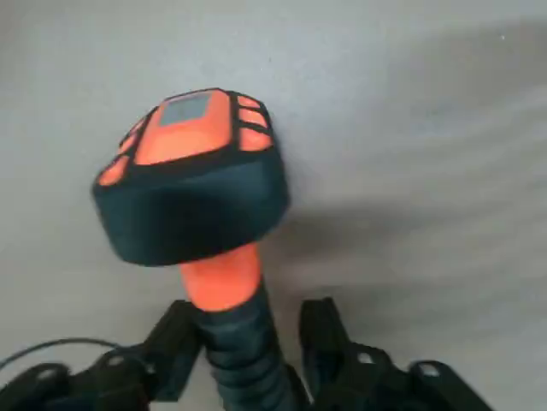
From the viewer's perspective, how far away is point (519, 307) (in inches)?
7.94

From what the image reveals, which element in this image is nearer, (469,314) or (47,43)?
(47,43)

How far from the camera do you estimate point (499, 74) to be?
0.181 metres

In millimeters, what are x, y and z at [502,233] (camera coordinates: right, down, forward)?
(135, 14, 194)

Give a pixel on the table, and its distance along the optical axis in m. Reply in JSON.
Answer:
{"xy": [409, 155], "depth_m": 0.188}

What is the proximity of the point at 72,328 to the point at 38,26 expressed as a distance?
17.6 centimetres

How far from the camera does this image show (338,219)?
0.636 feet

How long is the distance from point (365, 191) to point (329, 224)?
28mm

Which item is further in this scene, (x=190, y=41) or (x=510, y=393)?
(x=510, y=393)

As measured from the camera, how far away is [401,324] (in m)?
0.204

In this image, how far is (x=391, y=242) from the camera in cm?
19.6

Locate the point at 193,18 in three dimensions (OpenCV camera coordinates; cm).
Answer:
(-4.5, -10.3, 17.8)

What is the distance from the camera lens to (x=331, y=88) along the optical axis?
183 millimetres

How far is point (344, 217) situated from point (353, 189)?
0.017 metres

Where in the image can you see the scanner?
(192, 180)

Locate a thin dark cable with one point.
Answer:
(60, 342)

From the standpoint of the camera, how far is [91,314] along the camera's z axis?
204 millimetres

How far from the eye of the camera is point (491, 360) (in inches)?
8.16

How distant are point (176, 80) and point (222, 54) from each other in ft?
0.096

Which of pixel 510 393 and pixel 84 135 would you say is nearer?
pixel 84 135
